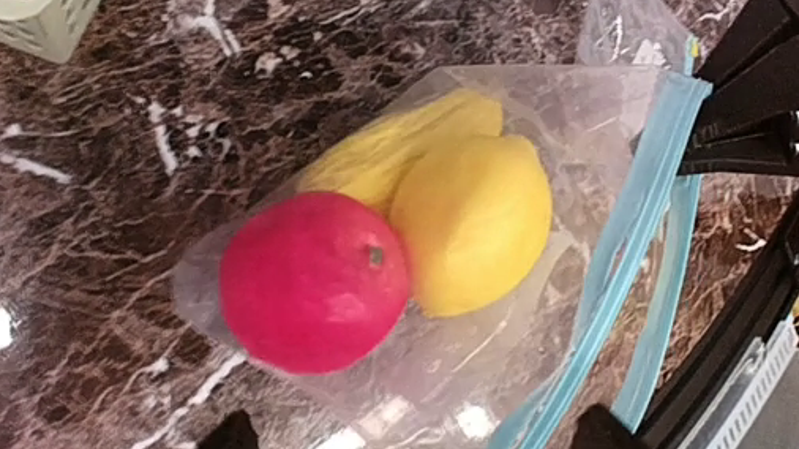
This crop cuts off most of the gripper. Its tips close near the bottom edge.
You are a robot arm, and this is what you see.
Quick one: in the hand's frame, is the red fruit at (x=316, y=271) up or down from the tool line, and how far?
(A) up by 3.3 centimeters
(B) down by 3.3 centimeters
(B)
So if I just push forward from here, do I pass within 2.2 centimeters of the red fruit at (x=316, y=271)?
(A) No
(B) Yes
(A)
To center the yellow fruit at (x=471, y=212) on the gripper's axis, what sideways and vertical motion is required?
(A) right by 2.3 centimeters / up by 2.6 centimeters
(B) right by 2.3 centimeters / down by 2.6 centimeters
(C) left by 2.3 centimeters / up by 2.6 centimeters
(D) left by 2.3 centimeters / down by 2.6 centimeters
(B)
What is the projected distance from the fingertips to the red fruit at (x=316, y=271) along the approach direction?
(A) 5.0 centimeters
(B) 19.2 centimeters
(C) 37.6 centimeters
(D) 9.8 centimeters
(D)
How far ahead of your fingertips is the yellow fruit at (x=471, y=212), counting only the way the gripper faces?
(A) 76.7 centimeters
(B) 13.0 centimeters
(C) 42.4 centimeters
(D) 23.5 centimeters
(B)
